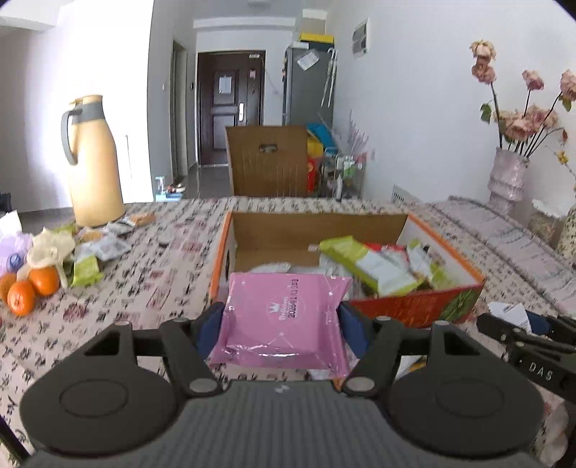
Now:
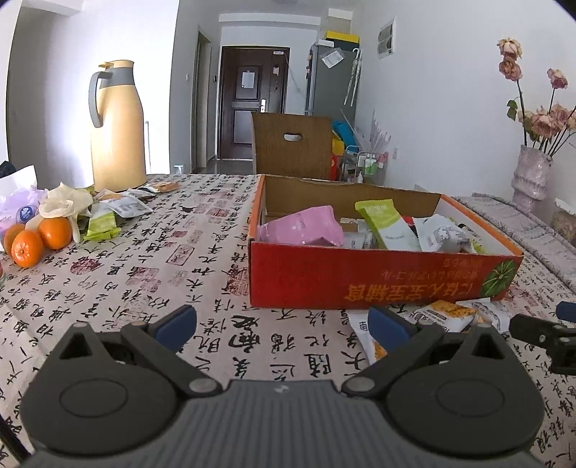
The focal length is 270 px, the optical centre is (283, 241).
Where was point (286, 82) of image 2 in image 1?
[263, 85]
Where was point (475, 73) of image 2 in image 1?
[449, 73]
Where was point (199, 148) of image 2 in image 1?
[180, 157]
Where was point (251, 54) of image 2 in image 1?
[227, 58]
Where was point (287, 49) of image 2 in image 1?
[263, 51]
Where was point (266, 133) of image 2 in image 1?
[241, 146]
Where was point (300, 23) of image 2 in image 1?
[274, 25]
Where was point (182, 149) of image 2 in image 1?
[162, 160]
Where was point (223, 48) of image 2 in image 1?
[199, 54]
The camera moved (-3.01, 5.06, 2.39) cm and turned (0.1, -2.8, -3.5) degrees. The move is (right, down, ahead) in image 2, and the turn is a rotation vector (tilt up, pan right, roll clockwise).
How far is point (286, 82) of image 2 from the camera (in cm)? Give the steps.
In image 1: (263, 85)
Lens distortion: too large to triangulate
Depth by eye ≈ 404.8 cm
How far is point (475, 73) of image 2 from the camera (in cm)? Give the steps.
In image 1: (449, 73)
Lens distortion: too large to triangulate
Depth by eye ≈ 83.5 cm
